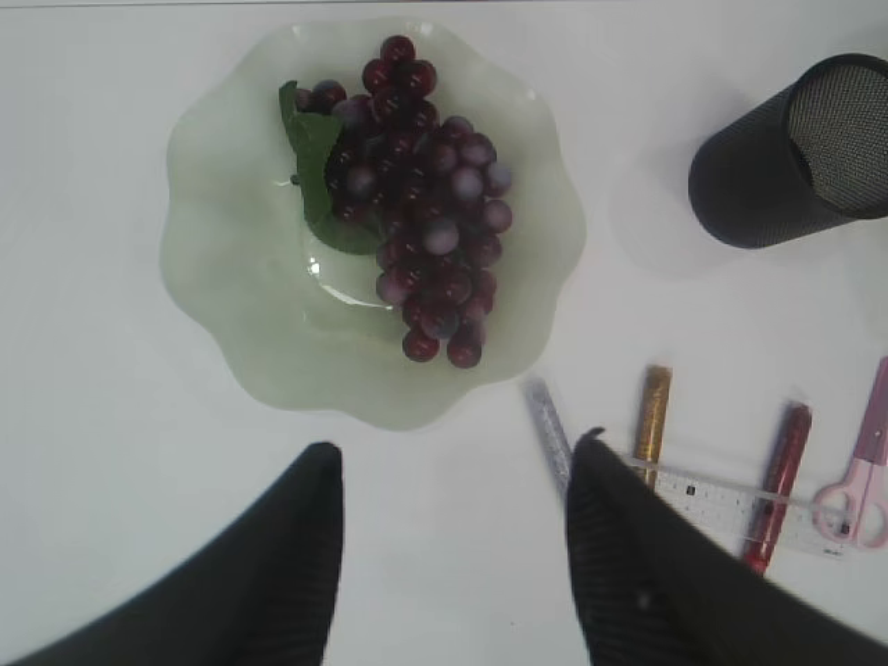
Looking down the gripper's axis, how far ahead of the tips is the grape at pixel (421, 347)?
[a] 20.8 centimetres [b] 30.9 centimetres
a
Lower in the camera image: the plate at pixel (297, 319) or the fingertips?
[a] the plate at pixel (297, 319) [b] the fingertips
b
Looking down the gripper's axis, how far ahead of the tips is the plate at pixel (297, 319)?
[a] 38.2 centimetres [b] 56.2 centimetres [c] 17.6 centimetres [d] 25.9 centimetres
d
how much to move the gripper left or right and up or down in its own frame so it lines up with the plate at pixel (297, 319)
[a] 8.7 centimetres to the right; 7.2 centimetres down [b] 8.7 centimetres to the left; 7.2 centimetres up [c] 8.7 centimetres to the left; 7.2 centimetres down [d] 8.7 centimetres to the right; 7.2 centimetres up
c
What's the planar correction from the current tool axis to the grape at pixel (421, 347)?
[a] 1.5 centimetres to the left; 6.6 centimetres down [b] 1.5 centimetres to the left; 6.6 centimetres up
a
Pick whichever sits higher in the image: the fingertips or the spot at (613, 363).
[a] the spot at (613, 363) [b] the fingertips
a
